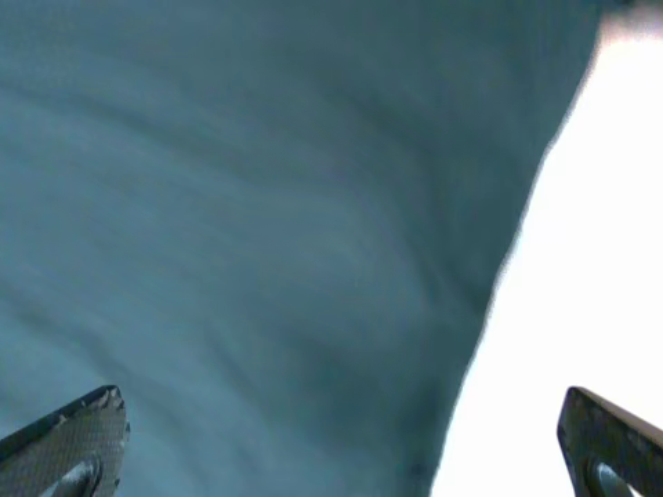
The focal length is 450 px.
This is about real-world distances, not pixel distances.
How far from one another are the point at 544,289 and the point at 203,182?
17.3cm

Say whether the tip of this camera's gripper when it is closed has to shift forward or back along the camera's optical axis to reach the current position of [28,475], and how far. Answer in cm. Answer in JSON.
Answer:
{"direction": "back", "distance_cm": 2.7}

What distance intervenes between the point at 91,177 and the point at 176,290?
54mm

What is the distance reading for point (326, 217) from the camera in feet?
0.64

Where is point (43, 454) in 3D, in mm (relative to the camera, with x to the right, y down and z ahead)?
(-45, 33, 72)

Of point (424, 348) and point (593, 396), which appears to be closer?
point (593, 396)

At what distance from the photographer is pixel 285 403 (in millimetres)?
207

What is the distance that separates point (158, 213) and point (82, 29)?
7.1 centimetres

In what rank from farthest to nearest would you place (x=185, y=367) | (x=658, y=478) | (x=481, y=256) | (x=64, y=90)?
(x=481, y=256) > (x=185, y=367) > (x=64, y=90) > (x=658, y=478)

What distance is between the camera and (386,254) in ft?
0.67

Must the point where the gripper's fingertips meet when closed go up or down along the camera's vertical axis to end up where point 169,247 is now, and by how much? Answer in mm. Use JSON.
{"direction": "up", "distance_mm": 34}

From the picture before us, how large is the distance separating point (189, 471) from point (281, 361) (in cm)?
6.5

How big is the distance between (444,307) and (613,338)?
10.8 centimetres

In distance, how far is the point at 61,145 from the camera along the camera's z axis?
169 millimetres

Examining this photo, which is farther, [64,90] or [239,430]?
[239,430]

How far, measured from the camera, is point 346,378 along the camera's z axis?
211 mm

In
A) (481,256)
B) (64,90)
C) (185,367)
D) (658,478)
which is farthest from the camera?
(481,256)

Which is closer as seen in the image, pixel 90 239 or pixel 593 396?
pixel 593 396

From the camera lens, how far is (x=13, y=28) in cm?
16.0

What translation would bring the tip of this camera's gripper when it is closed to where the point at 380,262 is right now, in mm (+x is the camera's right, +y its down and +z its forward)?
(20, -27, 109)

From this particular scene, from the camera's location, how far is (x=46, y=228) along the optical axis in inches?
6.82

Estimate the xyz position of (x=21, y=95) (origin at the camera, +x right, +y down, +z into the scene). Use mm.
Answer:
(-112, -55, 164)

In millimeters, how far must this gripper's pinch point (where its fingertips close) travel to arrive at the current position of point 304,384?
117

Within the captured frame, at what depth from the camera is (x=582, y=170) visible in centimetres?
21.9

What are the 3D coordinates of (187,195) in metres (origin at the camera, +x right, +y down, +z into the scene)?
(-0.058, -0.021, 0.182)

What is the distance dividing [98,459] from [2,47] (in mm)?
151

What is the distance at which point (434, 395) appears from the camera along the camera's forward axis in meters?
0.22
